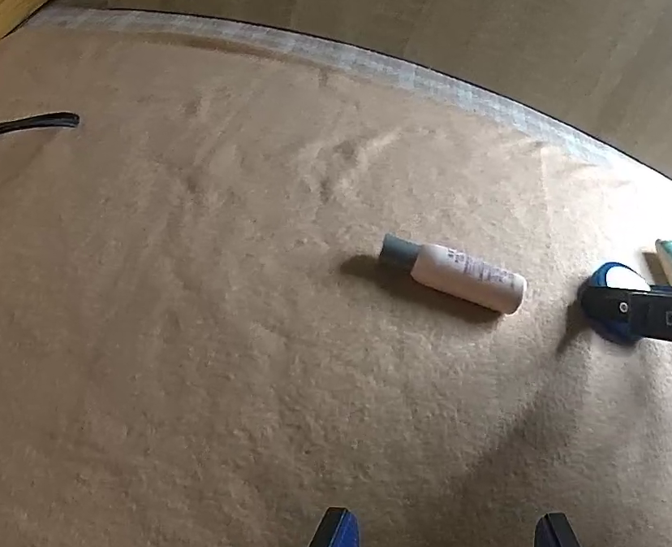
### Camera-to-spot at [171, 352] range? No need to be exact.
8in

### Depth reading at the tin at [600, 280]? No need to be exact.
10in

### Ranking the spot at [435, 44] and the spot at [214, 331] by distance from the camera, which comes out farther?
the spot at [435, 44]

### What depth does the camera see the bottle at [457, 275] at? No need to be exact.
9in

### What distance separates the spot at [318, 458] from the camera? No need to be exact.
7in

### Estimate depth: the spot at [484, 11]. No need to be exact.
14in

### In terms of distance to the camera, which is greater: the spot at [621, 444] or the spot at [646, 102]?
the spot at [646, 102]

